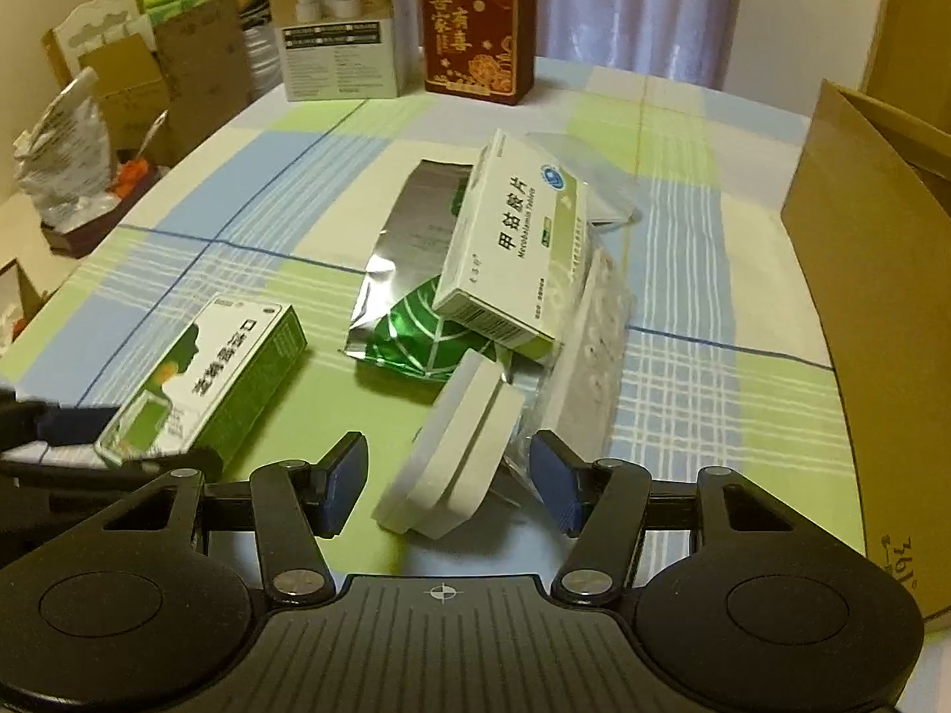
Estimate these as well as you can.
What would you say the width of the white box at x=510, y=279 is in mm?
71
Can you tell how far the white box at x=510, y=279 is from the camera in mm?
231
